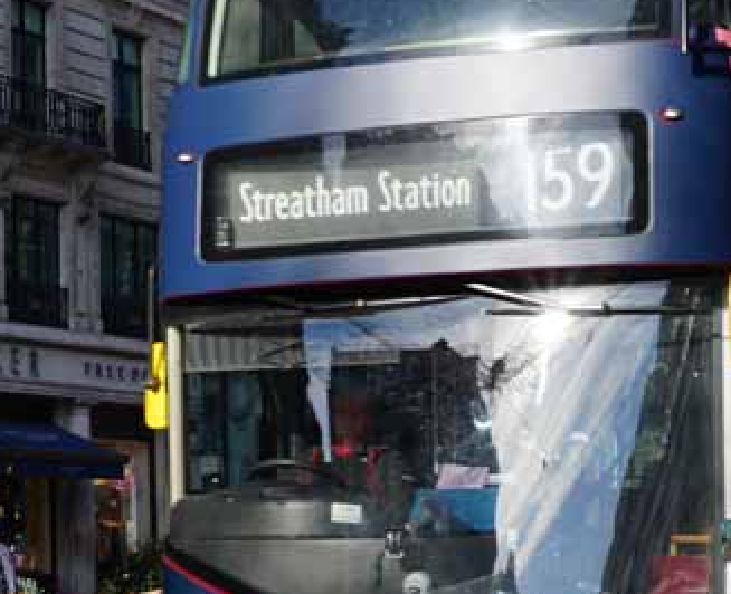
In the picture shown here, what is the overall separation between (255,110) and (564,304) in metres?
1.69

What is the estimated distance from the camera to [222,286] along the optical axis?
9.55 metres

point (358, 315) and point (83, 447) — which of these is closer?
point (358, 315)

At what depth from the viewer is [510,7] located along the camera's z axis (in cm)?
941

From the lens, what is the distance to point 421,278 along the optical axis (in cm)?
919

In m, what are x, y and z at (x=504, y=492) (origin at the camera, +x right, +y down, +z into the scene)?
(0.58, 0.81, 9.01)

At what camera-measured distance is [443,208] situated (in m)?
9.19

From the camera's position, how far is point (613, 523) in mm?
8904

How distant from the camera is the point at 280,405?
9.44m

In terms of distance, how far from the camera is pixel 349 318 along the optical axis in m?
9.37

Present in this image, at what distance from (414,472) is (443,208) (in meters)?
1.12

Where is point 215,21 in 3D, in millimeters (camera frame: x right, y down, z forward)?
(-701, -1292, 10145)

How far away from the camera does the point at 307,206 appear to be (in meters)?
9.42

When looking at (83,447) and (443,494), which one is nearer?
(443,494)

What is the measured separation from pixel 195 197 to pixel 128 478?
32.2 m

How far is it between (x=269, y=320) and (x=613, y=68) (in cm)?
186

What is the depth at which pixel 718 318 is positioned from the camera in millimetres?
9003

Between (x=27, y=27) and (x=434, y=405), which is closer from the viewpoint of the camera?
(x=434, y=405)

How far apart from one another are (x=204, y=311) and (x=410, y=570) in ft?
4.99

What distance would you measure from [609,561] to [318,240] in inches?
72.9

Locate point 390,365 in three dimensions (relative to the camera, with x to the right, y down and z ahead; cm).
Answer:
(11, 29, 926)
